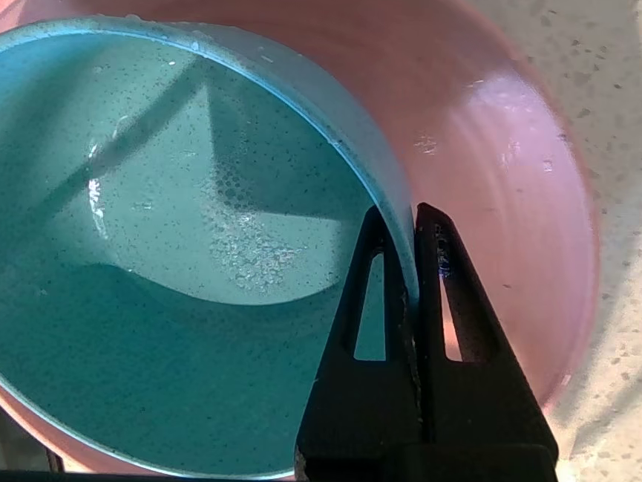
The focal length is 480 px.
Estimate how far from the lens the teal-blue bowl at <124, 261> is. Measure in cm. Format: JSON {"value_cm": 19.3}
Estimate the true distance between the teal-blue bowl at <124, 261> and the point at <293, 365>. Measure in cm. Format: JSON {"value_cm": 7.7}
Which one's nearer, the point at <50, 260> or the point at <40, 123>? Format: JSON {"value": "point at <40, 123>"}
